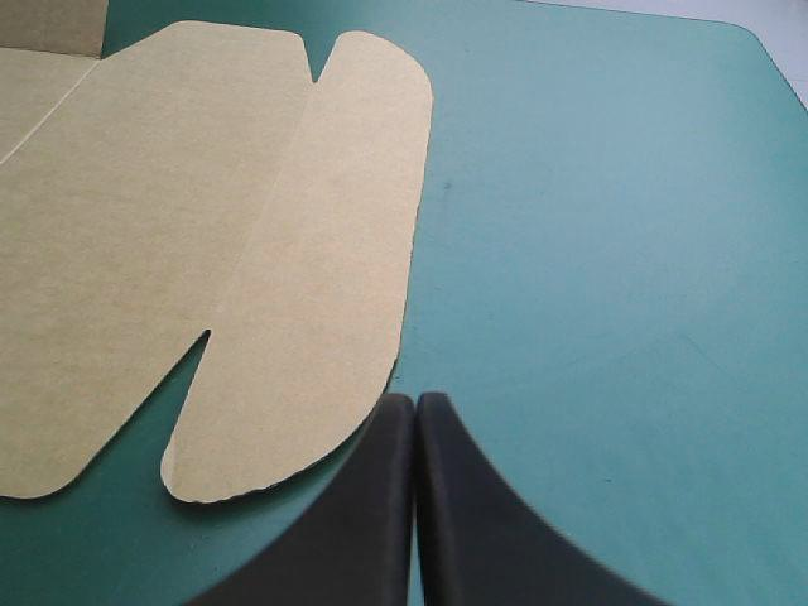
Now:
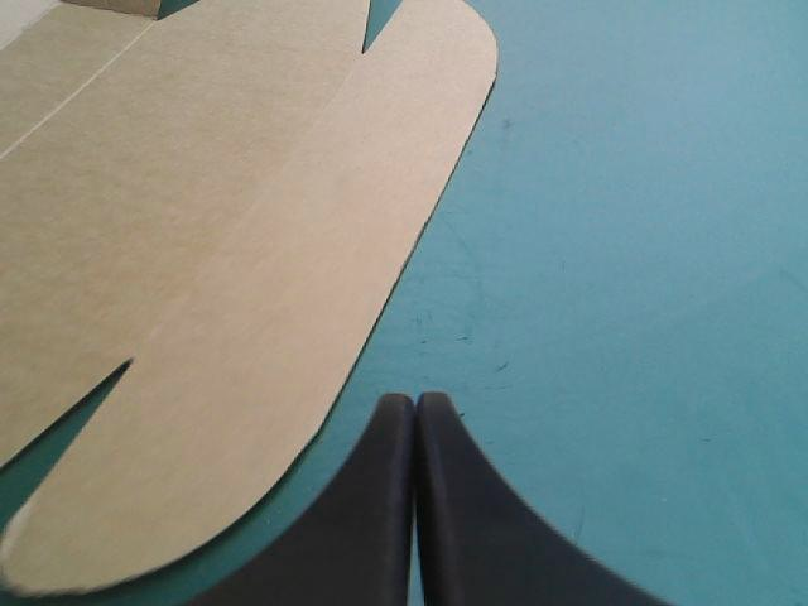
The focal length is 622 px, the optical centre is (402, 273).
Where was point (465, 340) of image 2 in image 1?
[398, 377]
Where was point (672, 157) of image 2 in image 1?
[593, 228]
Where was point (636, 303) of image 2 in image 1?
[555, 355]
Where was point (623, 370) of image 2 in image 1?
[539, 414]
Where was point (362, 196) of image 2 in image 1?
[312, 238]
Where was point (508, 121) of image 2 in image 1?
[451, 183]
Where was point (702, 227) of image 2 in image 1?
[616, 292]
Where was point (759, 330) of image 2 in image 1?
[660, 385]
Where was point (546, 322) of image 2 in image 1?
[473, 366]
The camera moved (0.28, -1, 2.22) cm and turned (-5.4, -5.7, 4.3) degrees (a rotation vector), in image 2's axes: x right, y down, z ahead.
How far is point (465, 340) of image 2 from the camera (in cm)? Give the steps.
Same point in image 1: (398, 377)
Lens distortion: small
With the camera's turn undone = (398, 377) rotated by (5.4, 5.7, -4.3) degrees = (465, 316)
Shift in y = 316 - 340 = -24 px
Pixels from centre = 316 - 273 = 43 px
Depth = (focal length × move down - pixels from centre × move ahead) / shift = (622 × (-1) - 43 × 2.22) / (-24) = (-622 - 95.46) / (-24) = -717.46 / (-24) = 29.9 cm
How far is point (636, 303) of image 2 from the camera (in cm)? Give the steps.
Same point in image 1: (555, 355)
Lens distortion: small
With the camera's turn undone = (555, 355) rotated by (5.4, 5.7, -4.3) degrees = (625, 283)
Shift in y = 283 - 303 = -20 px
Pixels from centre = 283 - 273 = 10 px
Depth = (focal length × move down - pixels from centre × move ahead) / shift = (622 × (-1) - 10 × 2.22) / (-20) = (-622 - 22.2) / (-20) = -644.2 / (-20) = 32.2 cm
